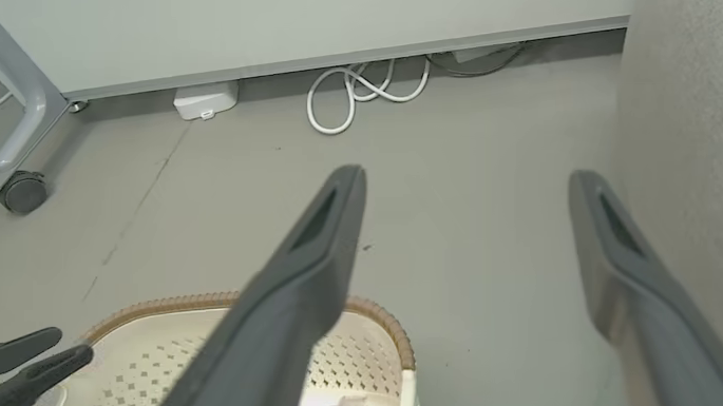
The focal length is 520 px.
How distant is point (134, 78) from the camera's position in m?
0.88

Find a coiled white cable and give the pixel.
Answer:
(360, 92)

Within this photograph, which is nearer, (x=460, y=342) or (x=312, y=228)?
(x=312, y=228)

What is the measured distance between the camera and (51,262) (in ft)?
2.59

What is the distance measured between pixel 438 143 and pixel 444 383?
0.33 m

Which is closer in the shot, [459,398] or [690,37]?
[690,37]

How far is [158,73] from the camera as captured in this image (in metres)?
0.87

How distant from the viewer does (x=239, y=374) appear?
72 mm

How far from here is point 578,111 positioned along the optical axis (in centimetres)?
67.1

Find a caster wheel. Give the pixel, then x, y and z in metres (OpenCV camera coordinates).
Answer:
(23, 191), at (-0.489, -0.020, 0.860)

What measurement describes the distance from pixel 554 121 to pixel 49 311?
2.265ft

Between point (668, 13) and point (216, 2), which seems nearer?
point (668, 13)

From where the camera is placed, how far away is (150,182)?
84.1 cm

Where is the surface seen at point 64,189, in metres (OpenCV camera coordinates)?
(-0.449, -0.024, 0.893)

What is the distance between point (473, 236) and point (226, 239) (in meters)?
0.32

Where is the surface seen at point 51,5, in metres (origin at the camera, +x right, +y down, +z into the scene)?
(-0.433, -0.280, 0.794)

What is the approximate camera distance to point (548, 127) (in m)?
0.67

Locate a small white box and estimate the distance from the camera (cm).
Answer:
(204, 99), 89.8 cm

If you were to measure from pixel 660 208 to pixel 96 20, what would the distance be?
803 millimetres

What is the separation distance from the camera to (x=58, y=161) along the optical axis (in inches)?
37.14
